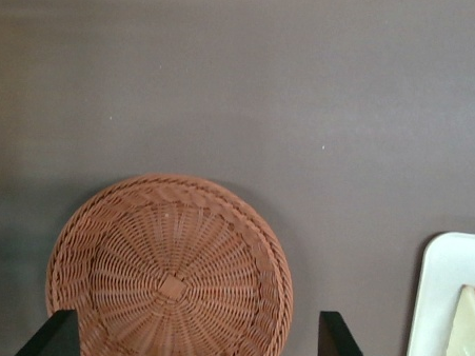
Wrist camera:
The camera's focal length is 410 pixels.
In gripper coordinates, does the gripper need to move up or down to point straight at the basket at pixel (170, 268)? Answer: down
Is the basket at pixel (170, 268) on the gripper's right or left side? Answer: left
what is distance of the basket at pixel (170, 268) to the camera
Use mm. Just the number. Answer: 512
